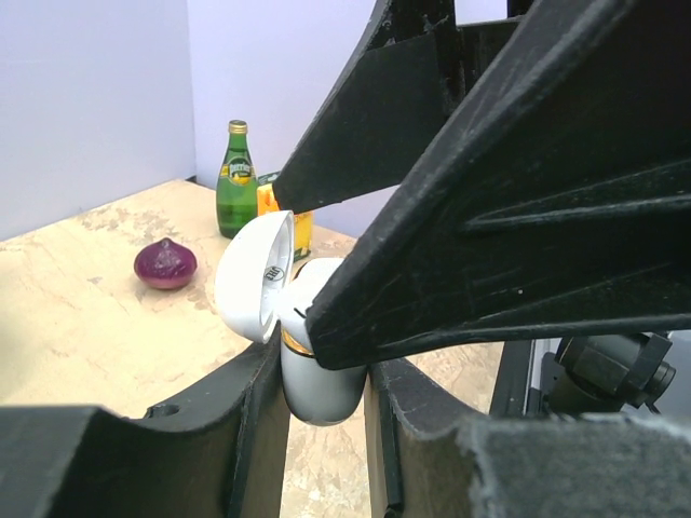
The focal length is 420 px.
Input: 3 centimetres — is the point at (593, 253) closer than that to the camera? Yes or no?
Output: No
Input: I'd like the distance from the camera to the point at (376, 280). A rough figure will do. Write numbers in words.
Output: Seven centimetres
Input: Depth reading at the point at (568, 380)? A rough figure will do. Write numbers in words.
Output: Forty-four centimetres
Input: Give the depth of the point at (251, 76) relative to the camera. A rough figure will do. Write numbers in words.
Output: Seventy-seven centimetres
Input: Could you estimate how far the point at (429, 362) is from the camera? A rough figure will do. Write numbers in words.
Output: Fifty-two centimetres
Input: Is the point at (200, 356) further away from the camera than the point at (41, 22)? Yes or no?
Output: No
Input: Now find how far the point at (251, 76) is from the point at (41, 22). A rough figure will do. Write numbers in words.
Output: Thirty-one centimetres
